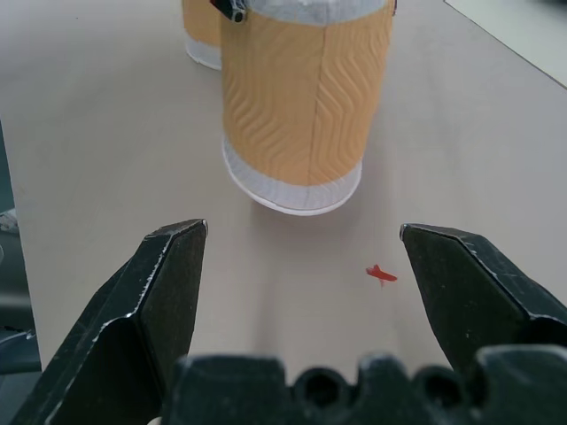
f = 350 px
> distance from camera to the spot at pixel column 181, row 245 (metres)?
Maybe 0.078 m.
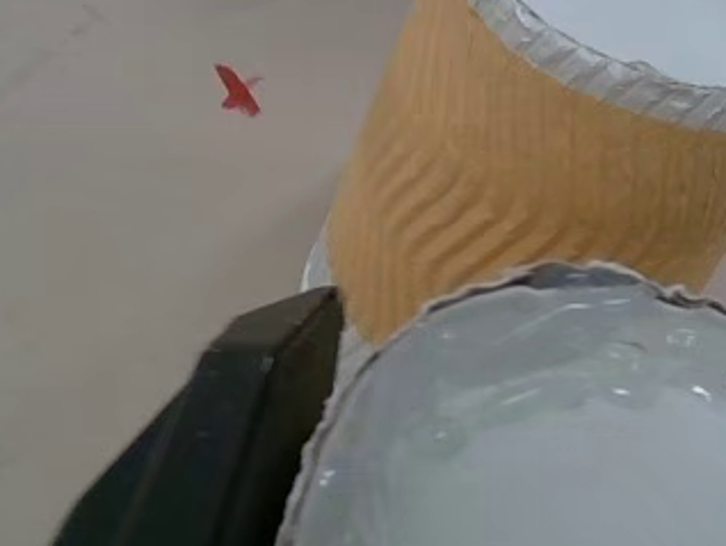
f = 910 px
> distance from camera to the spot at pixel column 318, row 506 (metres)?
Maybe 0.066 m.
